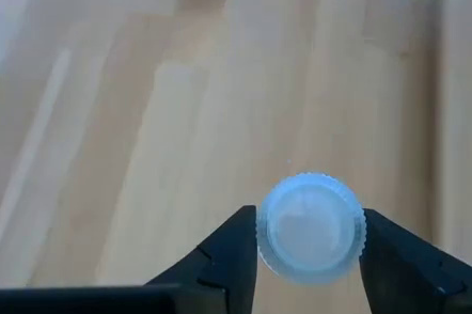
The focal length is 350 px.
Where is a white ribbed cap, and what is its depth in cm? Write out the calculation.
Location: (311, 215)
Edges: (311, 173), (311, 282)
Apparent size = 282 - 173 = 109 px
True size ~ 3.1 cm
Depth = focal length * true size / apparent size = 350 * 3.1 / 109 = 10.0 cm
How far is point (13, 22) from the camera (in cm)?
32.7
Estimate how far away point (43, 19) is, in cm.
32.9
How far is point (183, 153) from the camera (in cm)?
30.5
